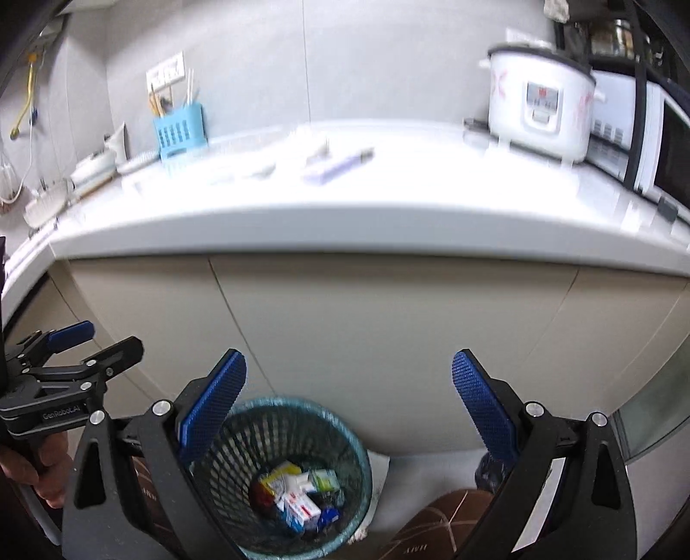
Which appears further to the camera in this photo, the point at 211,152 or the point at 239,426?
the point at 211,152

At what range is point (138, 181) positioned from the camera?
0.373 meters

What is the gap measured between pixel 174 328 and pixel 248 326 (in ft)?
0.476

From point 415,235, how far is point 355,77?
0.573 metres

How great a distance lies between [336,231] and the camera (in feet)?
0.621

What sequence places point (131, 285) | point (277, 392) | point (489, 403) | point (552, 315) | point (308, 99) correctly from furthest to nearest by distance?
point (308, 99), point (277, 392), point (131, 285), point (552, 315), point (489, 403)

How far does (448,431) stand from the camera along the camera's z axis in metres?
0.490

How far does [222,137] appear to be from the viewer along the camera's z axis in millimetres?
625

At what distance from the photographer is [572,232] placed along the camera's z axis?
0.161 meters

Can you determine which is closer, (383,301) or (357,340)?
(383,301)

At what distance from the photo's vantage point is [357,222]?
18.3 centimetres

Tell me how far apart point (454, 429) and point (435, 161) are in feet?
1.693

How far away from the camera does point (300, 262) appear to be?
23.1cm

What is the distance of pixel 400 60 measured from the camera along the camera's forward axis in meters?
0.471

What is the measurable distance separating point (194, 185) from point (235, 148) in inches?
8.39

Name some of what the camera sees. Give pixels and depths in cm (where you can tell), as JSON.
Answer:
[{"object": "white countertop", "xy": [388, 206], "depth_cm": 17.4}, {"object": "purple packet", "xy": [337, 168], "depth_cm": 22.0}, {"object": "black bag", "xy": [487, 469]}]

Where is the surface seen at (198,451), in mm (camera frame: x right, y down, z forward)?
(-48, 53, 60)

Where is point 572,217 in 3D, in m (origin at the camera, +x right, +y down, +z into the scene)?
(0.185, -0.053, 0.160)
